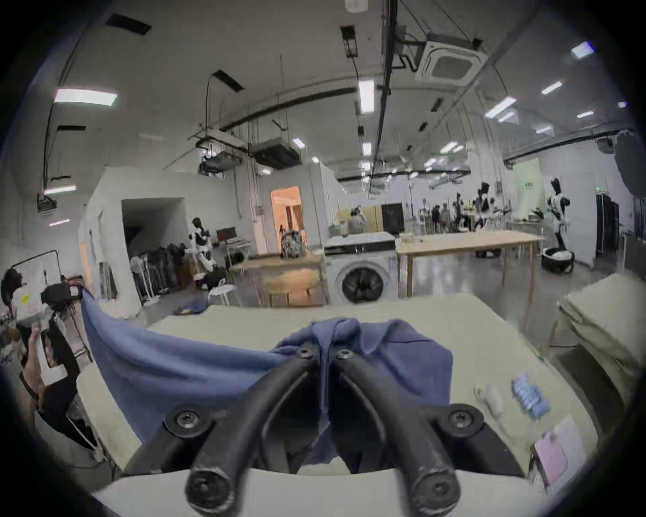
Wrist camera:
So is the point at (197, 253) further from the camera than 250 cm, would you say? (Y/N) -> Y
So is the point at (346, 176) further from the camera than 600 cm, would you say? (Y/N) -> Y
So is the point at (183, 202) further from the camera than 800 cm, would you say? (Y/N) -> N
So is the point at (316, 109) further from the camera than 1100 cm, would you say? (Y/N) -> N
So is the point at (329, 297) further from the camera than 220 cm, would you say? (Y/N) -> N
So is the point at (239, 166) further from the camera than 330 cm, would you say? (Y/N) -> Y
